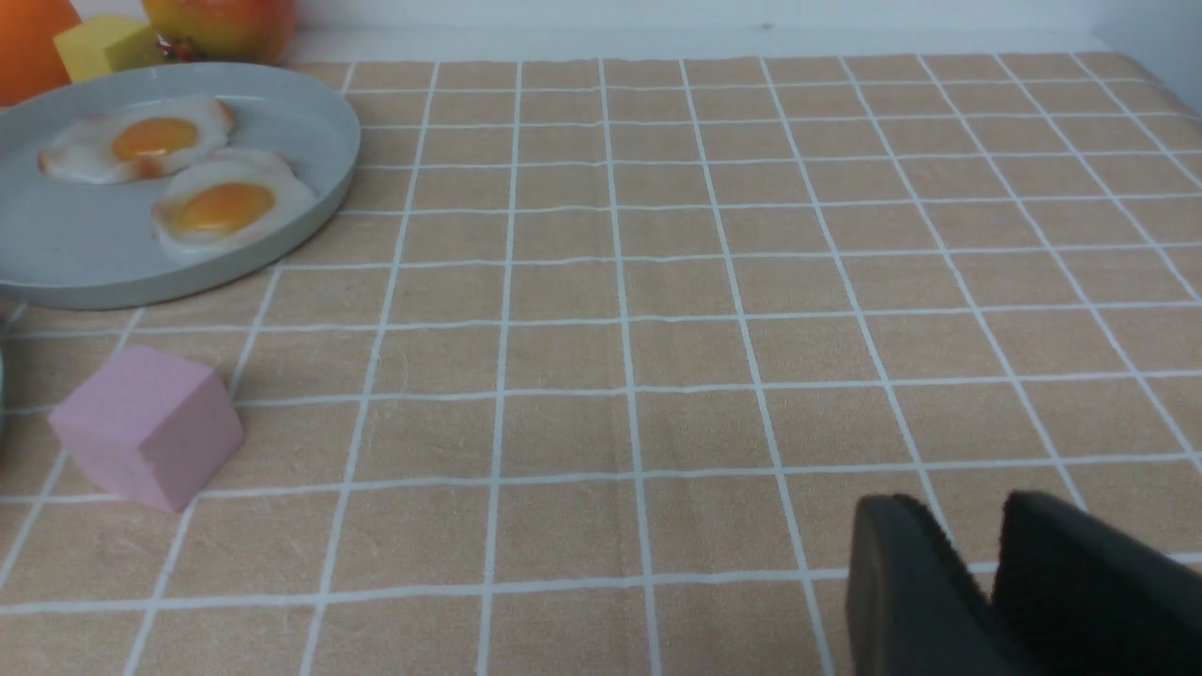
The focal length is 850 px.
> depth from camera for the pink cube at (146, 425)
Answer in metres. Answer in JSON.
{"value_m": 0.25}
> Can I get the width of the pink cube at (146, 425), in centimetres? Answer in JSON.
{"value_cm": 5}
